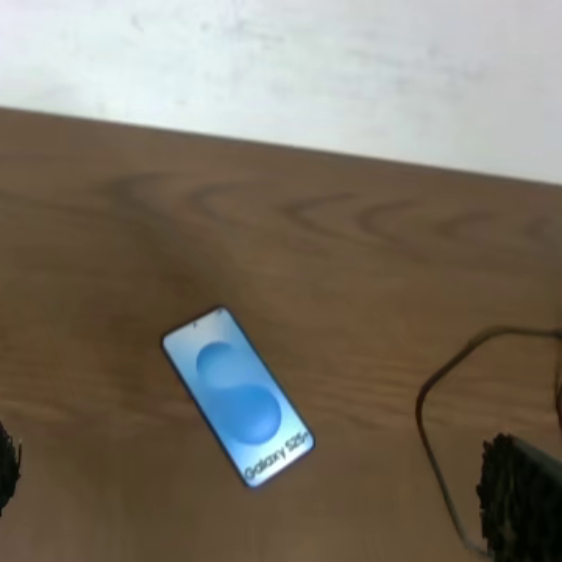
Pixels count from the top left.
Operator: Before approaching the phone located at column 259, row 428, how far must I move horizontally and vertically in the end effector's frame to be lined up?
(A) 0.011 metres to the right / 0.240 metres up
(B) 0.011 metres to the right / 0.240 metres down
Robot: (B)
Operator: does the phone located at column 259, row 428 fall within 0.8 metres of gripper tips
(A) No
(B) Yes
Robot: (B)
